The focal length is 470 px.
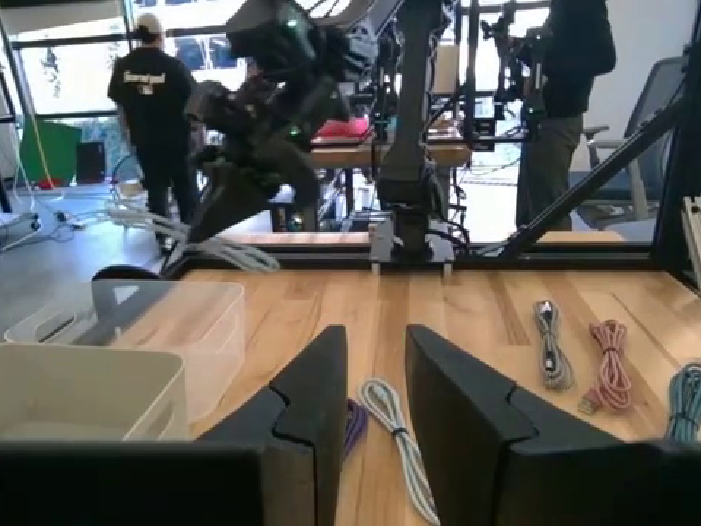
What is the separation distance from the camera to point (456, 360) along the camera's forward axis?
8.6cm

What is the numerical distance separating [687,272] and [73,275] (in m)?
3.34

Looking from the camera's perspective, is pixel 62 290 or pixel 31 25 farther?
pixel 31 25

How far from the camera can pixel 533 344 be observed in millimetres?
515

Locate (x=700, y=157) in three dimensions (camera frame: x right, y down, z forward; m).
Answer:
(0.447, -0.135, 0.616)

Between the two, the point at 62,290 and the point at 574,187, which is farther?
the point at 62,290

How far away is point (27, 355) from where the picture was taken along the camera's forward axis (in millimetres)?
396

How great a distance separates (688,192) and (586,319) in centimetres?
24.3

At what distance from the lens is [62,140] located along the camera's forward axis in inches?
169.66

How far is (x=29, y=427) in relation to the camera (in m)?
0.41

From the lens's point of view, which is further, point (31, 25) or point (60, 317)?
point (31, 25)

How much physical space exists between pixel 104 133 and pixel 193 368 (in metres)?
4.70

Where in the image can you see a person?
(164, 110)

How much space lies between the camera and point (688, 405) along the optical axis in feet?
1.31

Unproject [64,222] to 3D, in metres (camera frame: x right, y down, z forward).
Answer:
(-2.470, -0.347, 3.983)

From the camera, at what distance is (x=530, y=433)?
0.06m

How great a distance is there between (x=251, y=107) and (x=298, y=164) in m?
0.07

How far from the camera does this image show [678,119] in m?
0.61
